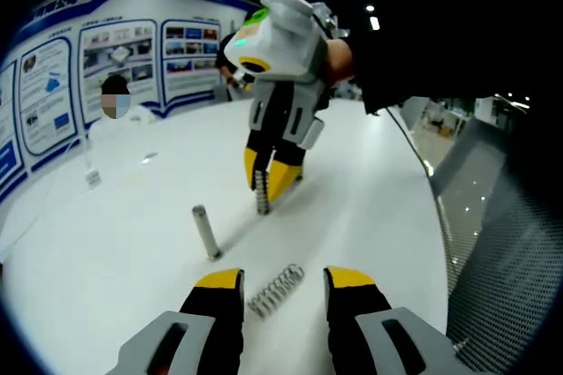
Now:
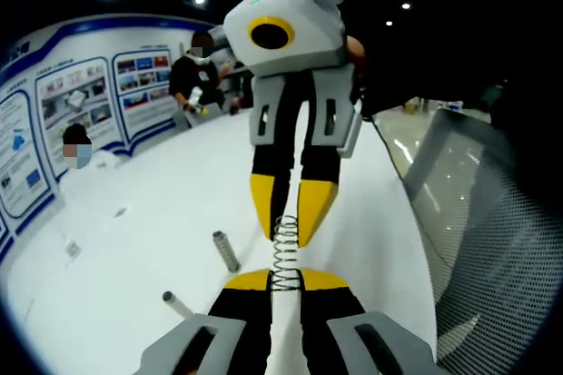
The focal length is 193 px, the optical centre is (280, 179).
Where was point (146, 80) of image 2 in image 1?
[193, 49]
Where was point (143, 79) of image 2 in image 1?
[190, 48]
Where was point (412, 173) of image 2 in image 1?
[440, 173]
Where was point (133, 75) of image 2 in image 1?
[180, 42]
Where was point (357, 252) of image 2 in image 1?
[381, 222]
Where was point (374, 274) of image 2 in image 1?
[395, 244]
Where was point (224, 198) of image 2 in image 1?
hidden
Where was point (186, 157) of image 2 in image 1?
[225, 122]
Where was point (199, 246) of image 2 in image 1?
[230, 190]
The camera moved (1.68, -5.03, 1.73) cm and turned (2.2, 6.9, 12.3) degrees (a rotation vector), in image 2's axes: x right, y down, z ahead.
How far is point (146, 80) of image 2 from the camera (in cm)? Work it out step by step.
In image 1: (193, 49)
Lens distortion: too large to triangulate
Depth by eye ≈ 167.3 cm
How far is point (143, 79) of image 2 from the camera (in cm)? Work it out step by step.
In image 1: (190, 48)
Lens distortion: too large to triangulate
Depth by eye ≈ 163.2 cm
